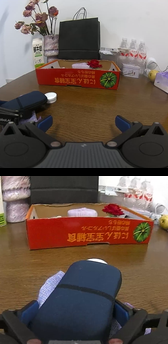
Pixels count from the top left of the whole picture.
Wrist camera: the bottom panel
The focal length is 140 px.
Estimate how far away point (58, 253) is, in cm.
28.6
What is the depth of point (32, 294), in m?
0.188
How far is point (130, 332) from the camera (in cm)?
6.7
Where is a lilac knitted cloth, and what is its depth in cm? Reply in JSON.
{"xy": [49, 287], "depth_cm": 15.5}
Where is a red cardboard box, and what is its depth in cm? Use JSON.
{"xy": [89, 233], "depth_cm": 30.1}
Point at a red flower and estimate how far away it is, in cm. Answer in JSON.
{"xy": [113, 210], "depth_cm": 34.4}
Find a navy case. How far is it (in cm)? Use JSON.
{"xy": [81, 298], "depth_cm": 12.8}
